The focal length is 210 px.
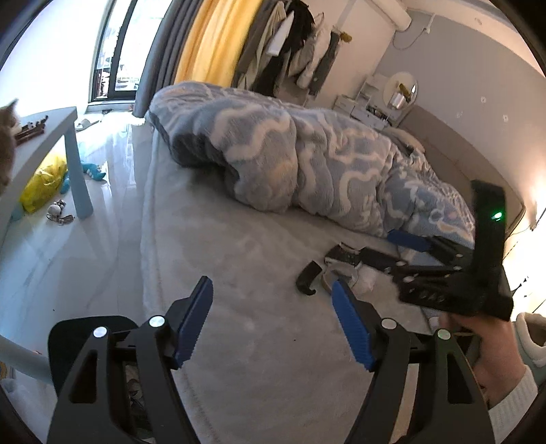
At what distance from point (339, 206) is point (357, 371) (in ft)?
0.890

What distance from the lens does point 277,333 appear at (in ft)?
0.653

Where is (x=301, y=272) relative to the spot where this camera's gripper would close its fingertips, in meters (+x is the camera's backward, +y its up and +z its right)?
(-0.147, -0.027, 0.042)

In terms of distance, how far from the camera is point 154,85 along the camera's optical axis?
1220 mm

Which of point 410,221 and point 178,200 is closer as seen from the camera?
point 178,200

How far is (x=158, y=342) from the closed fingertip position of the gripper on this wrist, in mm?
81

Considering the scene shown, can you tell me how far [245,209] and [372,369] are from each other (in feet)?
0.973

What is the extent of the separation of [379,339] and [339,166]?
0.345 metres

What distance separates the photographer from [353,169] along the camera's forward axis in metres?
0.378

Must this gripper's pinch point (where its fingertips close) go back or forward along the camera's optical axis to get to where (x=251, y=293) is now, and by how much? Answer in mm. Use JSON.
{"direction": "forward", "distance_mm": 95}

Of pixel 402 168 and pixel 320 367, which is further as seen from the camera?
pixel 402 168

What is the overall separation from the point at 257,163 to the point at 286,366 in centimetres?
23.5

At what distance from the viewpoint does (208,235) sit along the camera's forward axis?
0.263 metres

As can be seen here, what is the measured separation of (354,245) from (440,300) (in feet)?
0.942

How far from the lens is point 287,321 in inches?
8.45

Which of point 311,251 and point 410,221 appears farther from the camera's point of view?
point 410,221

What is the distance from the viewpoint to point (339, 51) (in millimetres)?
1582

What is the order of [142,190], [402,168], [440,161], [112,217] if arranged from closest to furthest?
[402,168] < [112,217] < [142,190] < [440,161]

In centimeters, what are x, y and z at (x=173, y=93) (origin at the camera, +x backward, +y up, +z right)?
(-57.3, 47.2, -34.7)

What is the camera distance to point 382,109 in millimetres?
1863

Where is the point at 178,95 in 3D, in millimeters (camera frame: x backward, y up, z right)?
(-559, 444, -314)

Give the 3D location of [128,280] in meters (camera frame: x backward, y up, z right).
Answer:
(-0.561, -0.178, -0.472)

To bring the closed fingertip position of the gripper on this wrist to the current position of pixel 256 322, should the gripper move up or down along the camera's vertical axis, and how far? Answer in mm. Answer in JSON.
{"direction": "down", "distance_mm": 65}

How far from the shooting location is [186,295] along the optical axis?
0.200 meters

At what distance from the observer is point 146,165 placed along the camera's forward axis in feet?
3.192

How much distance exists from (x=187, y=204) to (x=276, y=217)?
15.0 centimetres

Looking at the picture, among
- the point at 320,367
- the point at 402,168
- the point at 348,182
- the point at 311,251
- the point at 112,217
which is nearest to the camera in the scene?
the point at 320,367
